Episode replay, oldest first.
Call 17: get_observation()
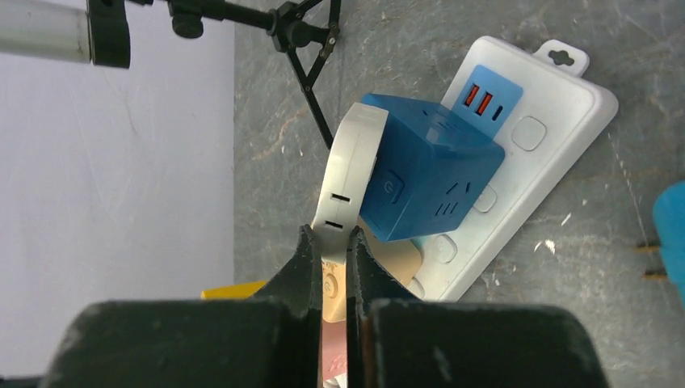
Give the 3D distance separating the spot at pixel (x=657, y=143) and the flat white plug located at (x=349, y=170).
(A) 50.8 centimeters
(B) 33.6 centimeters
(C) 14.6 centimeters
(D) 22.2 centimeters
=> C
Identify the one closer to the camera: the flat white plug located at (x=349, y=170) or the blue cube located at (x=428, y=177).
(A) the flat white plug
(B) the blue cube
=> A
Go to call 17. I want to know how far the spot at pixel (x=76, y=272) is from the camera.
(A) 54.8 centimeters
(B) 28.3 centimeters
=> A
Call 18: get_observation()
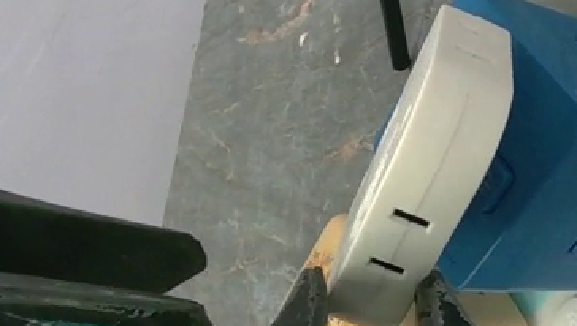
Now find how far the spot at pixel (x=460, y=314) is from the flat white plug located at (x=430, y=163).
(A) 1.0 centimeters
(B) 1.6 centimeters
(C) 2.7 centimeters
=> C
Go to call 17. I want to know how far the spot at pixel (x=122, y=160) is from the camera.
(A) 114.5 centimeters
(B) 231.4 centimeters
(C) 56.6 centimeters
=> C
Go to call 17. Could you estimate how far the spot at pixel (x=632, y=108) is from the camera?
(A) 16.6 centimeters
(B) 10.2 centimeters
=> A
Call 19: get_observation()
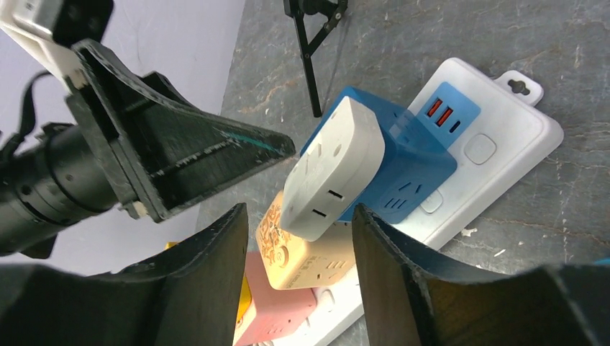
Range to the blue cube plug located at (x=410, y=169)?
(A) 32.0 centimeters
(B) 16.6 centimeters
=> B
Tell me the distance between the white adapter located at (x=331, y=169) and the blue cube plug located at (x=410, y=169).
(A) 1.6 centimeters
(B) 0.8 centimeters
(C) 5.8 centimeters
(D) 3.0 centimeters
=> C
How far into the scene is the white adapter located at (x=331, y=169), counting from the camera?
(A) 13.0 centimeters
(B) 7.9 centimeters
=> A
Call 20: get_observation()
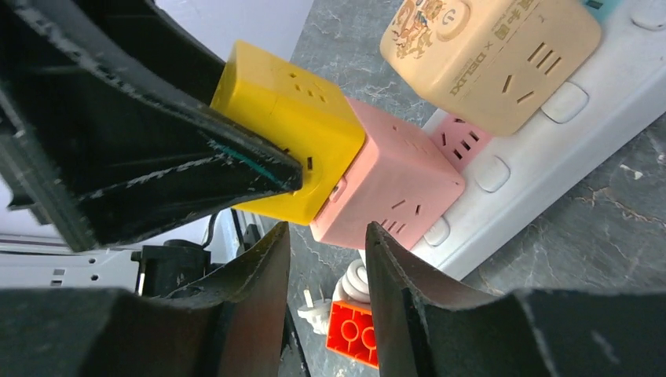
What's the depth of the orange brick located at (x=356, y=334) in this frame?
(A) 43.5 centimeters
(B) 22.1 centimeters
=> B
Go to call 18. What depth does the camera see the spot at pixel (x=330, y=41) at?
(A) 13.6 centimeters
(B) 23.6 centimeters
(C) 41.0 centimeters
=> C
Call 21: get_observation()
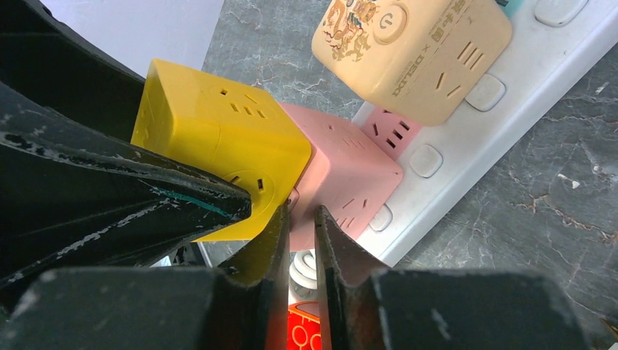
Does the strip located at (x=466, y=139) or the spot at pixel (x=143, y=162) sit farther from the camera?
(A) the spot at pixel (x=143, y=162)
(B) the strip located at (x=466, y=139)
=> B
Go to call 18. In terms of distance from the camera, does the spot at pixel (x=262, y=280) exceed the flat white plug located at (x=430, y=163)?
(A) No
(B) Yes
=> B
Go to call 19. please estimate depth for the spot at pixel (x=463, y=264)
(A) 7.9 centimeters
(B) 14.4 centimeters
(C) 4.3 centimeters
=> A
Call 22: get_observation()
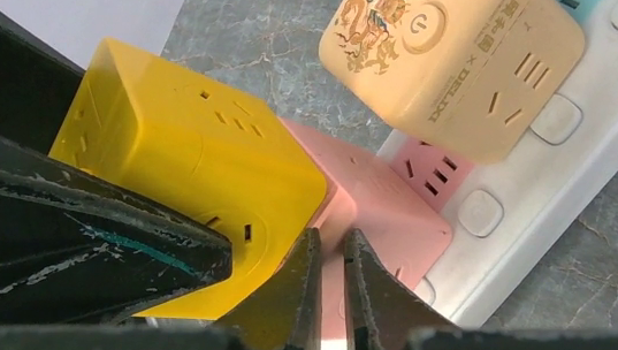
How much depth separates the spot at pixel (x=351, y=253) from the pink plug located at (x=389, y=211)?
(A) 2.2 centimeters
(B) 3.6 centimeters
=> B
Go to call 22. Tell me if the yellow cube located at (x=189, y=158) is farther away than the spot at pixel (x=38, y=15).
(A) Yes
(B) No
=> B
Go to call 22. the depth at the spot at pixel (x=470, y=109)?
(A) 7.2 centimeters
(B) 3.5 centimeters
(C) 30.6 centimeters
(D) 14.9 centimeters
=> D
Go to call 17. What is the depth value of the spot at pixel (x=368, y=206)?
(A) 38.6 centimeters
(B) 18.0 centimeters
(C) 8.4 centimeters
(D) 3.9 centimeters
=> B
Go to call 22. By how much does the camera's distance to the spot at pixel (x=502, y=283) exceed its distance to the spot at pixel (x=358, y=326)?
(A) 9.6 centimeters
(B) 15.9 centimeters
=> A
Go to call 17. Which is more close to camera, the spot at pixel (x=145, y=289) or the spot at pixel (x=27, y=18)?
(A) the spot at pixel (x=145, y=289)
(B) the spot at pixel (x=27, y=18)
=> B
